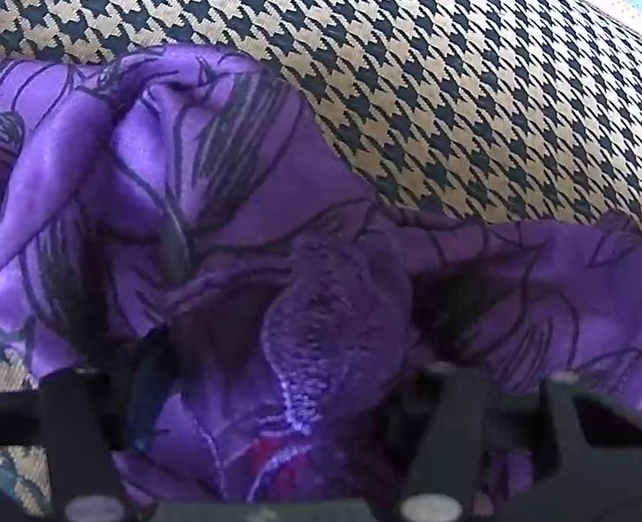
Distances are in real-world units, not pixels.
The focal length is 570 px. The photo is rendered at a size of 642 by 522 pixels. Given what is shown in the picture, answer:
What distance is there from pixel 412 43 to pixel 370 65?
41 millimetres

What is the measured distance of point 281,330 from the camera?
12.8 cm

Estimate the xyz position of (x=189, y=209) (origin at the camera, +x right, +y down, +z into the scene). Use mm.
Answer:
(-34, -13, 146)

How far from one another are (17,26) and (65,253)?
0.532 feet

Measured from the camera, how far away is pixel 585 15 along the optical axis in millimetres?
428

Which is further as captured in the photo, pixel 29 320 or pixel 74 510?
pixel 29 320

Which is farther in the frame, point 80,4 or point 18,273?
point 80,4

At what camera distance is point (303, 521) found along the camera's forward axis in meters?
0.064

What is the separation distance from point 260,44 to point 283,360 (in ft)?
0.677

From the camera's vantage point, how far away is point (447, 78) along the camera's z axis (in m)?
0.319

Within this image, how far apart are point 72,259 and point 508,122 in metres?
0.266

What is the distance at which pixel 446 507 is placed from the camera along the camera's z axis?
6.6 centimetres

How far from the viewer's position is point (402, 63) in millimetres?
309

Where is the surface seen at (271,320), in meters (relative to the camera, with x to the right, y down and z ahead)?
(-0.011, 0.014, 0.129)

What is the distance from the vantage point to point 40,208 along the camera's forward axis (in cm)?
14.2

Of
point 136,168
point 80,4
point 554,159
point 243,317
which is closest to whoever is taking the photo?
point 243,317

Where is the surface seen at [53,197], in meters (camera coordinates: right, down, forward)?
(-0.074, -0.017, 0.144)

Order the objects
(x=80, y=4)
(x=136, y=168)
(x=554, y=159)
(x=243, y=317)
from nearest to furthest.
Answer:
(x=243, y=317), (x=136, y=168), (x=80, y=4), (x=554, y=159)

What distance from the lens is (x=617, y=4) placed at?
1.485ft

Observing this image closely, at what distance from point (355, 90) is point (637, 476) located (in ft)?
0.830

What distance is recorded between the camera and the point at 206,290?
0.134 metres

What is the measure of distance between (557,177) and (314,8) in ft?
0.573

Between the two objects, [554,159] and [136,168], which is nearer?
[136,168]
